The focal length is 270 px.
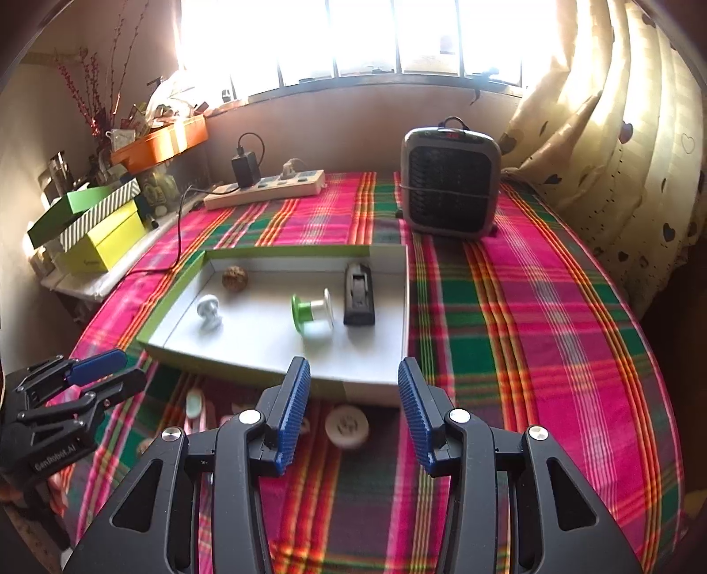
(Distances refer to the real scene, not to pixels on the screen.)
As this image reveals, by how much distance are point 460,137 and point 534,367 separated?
0.24 meters

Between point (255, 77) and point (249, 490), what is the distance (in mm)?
763

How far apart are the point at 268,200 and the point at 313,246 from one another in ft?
0.88

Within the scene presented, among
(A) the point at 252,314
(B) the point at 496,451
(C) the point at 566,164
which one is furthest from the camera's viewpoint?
(C) the point at 566,164

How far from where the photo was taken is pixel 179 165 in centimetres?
51.8

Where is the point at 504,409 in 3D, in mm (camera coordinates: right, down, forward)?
(110, 82, 161)

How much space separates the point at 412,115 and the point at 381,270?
0.42 meters

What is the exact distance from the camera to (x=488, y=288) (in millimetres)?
249

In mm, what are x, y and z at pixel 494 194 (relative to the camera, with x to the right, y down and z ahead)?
(159, -114, 258)

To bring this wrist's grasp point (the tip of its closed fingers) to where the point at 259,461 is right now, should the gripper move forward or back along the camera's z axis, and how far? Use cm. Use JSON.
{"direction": "back", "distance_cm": 6.5}

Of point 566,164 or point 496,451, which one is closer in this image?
point 496,451

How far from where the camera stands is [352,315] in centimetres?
22.1

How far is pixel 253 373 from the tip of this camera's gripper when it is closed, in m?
0.08

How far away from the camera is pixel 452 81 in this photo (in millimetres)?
405

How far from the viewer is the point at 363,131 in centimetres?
52.6

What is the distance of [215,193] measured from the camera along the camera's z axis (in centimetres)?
49.7

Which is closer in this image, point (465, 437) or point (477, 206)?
point (465, 437)

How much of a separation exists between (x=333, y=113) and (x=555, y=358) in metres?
0.61

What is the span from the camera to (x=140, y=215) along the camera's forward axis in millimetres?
536

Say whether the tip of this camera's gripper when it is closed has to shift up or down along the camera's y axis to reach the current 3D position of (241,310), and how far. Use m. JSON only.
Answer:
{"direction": "up", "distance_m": 0.022}

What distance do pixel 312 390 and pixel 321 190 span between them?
1.318ft

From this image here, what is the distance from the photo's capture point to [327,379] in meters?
0.16

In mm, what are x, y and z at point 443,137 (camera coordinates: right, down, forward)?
(98, -170, 243)

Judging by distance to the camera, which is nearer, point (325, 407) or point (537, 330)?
point (325, 407)

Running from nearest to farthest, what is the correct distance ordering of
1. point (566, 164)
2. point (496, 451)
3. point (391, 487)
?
point (496, 451) → point (391, 487) → point (566, 164)

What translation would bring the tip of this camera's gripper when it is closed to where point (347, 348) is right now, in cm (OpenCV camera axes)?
(-0.4, 0.5, 8.6)

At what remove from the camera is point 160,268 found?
34.8 centimetres
